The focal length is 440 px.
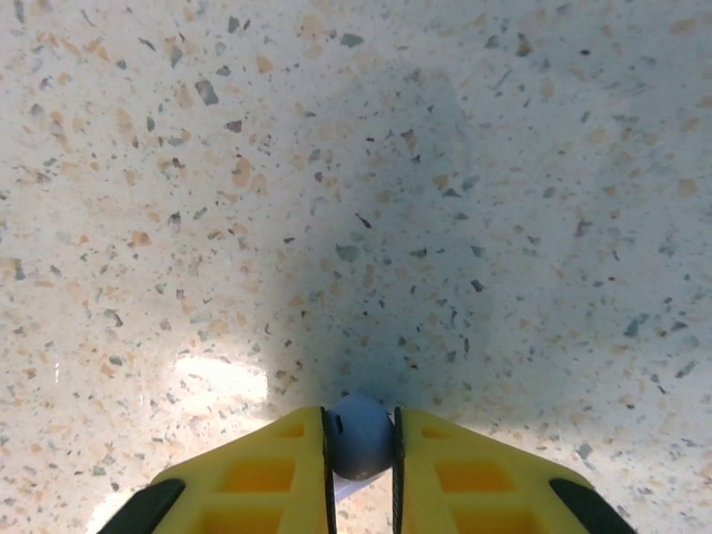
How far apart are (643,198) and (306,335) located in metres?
0.07

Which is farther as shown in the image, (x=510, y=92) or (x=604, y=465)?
(x=604, y=465)

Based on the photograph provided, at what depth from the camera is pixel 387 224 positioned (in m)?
0.09

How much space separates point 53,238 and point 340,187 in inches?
2.40

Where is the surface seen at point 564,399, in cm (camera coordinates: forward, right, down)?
(9.7, 4.6, 2.9)

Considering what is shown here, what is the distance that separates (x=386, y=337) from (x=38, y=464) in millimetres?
92

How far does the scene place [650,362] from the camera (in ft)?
0.31

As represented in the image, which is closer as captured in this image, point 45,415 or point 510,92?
point 510,92

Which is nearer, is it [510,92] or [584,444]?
[510,92]

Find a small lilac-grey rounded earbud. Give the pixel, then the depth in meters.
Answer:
(361, 436), 0.084 meters

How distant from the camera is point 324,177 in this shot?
0.278 ft

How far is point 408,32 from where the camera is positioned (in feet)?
0.25

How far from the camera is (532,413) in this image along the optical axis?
98mm

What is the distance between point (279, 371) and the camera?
97 mm

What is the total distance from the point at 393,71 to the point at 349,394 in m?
0.07

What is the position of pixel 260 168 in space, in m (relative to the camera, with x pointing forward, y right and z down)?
(0.085, -0.019, -0.020)

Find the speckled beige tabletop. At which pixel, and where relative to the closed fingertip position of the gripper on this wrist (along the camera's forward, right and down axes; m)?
[445, 168], offset (-0.010, 0.015, -0.054)

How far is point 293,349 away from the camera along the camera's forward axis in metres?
0.10

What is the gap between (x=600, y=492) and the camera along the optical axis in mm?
103
